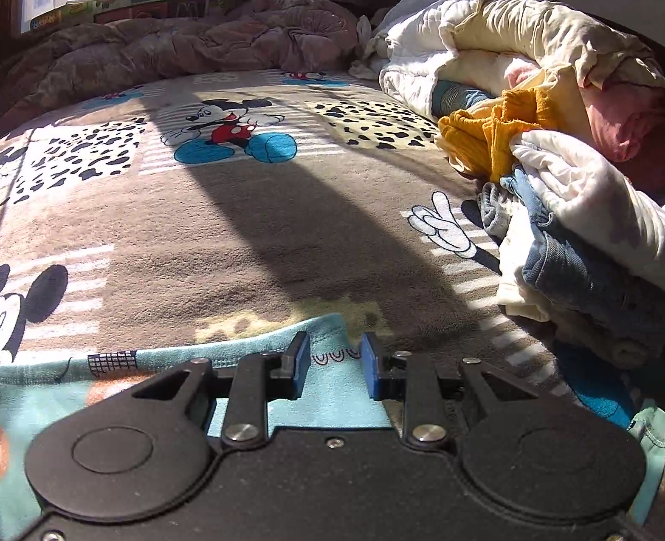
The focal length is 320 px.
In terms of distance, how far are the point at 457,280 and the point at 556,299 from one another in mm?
98

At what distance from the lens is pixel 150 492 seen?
3.9cm

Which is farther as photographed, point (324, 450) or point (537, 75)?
point (537, 75)

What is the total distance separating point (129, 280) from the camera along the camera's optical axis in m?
0.227

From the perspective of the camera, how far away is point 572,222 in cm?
19.5

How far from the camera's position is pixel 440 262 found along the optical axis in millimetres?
296

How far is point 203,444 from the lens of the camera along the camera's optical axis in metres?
0.054

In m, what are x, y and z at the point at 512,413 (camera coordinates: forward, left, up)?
(0.061, -0.043, -0.034)

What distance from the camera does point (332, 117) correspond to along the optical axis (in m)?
0.560

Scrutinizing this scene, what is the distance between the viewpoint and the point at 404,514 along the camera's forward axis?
40 millimetres

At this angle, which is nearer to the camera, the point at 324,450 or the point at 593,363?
the point at 324,450

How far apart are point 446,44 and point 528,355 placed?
0.681 metres

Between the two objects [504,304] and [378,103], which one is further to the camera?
[378,103]

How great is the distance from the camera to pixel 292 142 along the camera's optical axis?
1.496ft

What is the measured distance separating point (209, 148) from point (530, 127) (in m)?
0.422

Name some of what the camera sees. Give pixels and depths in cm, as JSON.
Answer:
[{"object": "Mickey Mouse blanket", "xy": [233, 213], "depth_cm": 30.7}]

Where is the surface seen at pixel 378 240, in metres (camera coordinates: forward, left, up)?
(0.309, -0.045, 0.030)

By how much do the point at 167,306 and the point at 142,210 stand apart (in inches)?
5.70
